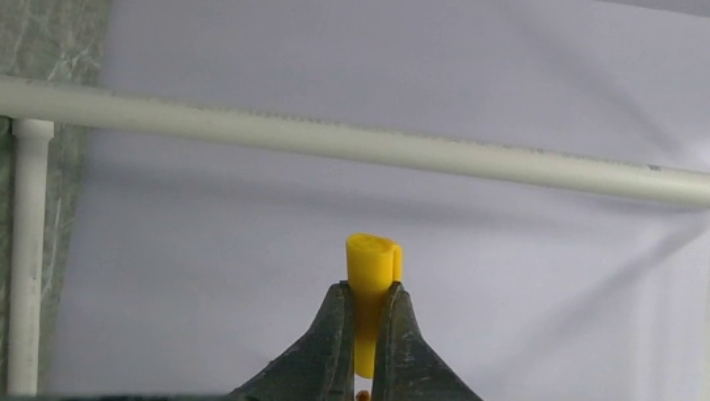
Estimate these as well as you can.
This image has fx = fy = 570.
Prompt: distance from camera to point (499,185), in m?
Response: 0.786 m

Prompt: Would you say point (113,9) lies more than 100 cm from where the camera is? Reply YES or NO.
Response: NO

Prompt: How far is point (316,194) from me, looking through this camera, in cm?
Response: 76.6 cm

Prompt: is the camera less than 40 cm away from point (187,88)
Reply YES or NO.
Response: NO

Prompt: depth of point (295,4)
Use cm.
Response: 81.1 cm

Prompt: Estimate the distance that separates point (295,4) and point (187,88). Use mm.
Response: 190 mm

